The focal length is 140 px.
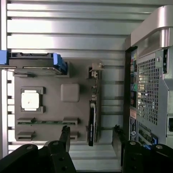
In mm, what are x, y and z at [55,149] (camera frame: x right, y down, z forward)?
(-20, 42, 92)

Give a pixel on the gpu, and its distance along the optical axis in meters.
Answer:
(92,108), 0.285 meters

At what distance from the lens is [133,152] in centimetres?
9.1

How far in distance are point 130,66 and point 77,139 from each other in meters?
0.23

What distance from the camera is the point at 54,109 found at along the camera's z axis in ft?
1.17

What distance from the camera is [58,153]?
3.46 inches

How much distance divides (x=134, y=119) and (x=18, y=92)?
0.980 feet

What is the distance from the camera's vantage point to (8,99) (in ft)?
1.18

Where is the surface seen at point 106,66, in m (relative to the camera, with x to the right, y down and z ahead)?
(0.052, -0.050, 0.365)

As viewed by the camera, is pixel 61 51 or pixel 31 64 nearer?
pixel 31 64

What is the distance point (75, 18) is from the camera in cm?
36.0

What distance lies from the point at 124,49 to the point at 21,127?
0.33 m

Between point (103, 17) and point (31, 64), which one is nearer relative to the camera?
point (31, 64)

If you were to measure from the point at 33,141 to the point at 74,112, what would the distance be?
130 mm

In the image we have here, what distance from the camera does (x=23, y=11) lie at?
0.36m

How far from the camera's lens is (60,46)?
0.36 metres

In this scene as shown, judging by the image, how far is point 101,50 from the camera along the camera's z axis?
1.194 feet
